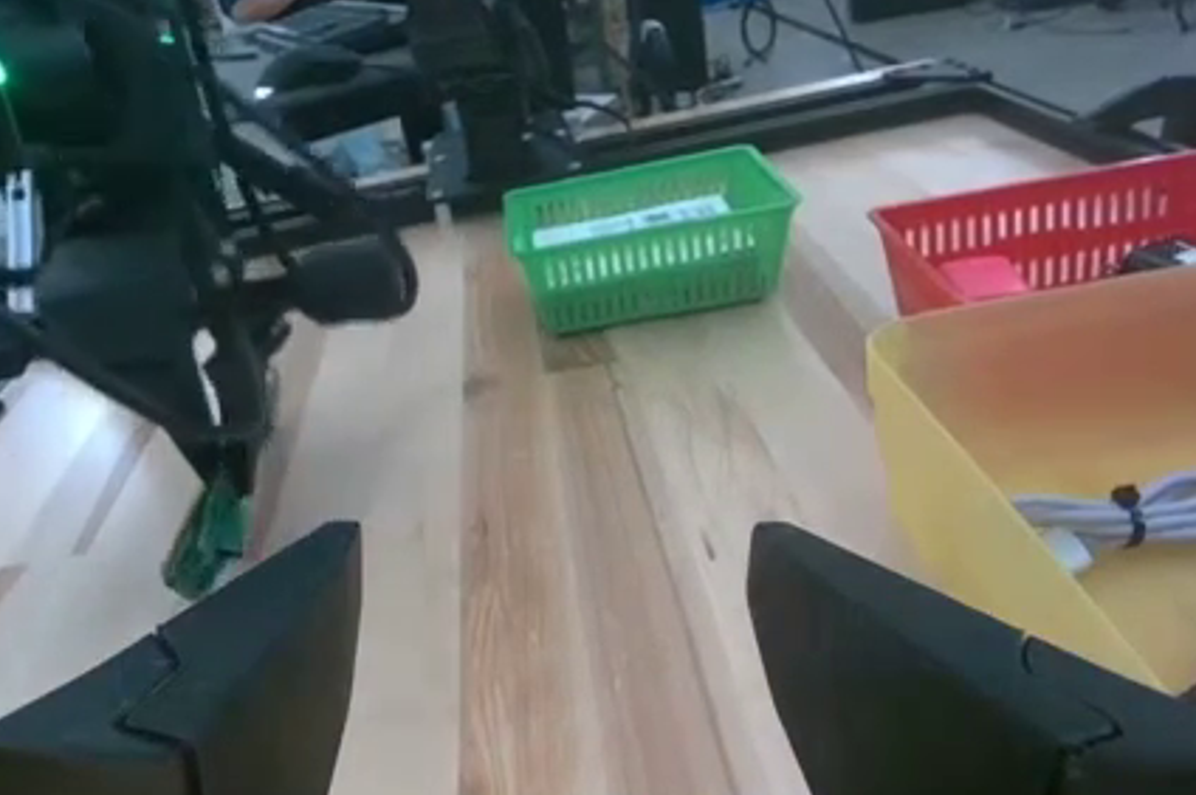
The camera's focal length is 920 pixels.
Q: Checking: how far is the green bin located at (647,241) from my camera right now? Give it in cm. Roughly is fine.
A: It's 47 cm away.
Q: Find the true width of the green bin located at (647,241). Give it in cm. Roughly is fine.
A: Around 14 cm, I'd say.
Q: What distance is the translucent yellow bin located at (1078,390) from the camera at? Give it in cm. Roughly is fine.
A: 33 cm, roughly.
